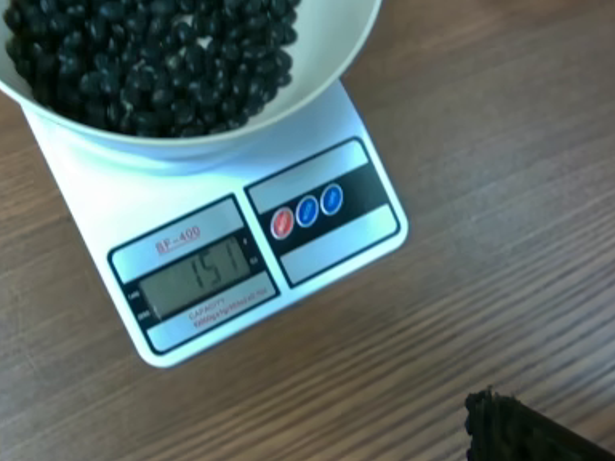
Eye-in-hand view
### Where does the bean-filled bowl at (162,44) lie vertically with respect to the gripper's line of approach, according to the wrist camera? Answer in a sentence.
The up/down move of the end effector in its own frame that lines it up with the bean-filled bowl is 46 millimeters up.

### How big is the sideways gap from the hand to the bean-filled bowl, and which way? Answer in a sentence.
I need to move sideways to line up with the bean-filled bowl, and the move is 35 millimeters to the left.

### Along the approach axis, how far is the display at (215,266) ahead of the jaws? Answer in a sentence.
Ignoring sideways offset, the display at (215,266) is ahead of the fingertips along the gripper's pointing direction by 152 millimeters.

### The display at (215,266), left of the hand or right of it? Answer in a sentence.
To reach the display at (215,266), the hand has to go left.

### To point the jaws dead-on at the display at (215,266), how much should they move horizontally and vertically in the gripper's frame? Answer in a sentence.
To center the display at (215,266) on the tool axis, the gripper moves 12 millimeters to the left and 54 millimeters down.

